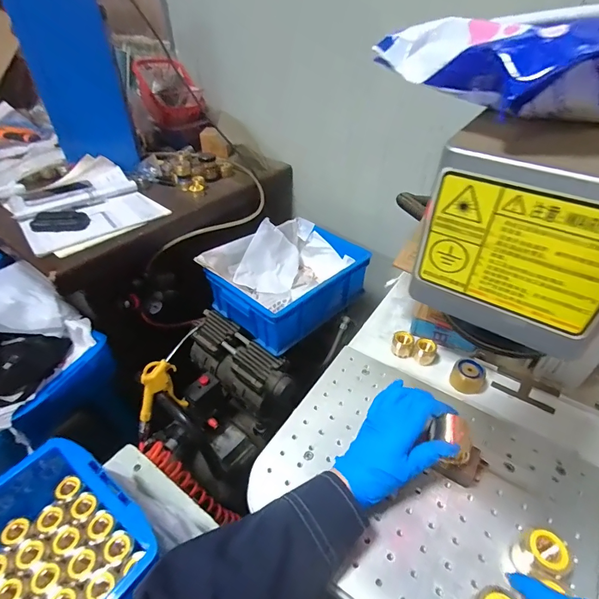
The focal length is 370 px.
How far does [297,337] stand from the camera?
2.932ft

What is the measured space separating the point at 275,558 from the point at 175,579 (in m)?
0.09

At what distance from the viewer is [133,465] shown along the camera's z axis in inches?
28.39

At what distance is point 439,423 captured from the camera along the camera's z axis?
0.41 meters

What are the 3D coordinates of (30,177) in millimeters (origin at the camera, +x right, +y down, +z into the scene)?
(-665, -302, 918)

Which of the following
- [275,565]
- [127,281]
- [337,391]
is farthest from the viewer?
[127,281]

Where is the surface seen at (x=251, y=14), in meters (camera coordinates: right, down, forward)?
(-0.130, -0.777, 1.014)

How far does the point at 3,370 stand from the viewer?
2.430 ft

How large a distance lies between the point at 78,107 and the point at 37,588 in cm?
94.2

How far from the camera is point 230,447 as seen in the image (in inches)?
37.45

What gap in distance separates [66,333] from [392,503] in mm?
810

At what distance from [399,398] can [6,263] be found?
1.08 meters

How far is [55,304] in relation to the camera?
90.1cm

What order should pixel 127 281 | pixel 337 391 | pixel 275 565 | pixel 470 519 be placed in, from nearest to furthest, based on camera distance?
pixel 275 565 < pixel 470 519 < pixel 337 391 < pixel 127 281

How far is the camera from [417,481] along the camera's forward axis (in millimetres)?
415

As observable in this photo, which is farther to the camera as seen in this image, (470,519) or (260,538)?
(470,519)

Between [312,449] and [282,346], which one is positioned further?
[282,346]

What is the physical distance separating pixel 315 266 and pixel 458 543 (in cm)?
77.2

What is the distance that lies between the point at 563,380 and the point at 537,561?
250mm

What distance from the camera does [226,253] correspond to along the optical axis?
3.033 ft

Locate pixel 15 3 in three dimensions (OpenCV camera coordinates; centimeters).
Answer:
(-53.8, -56.1, 70.5)

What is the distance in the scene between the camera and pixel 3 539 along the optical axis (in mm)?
490

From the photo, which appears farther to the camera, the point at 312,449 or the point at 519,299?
the point at 312,449
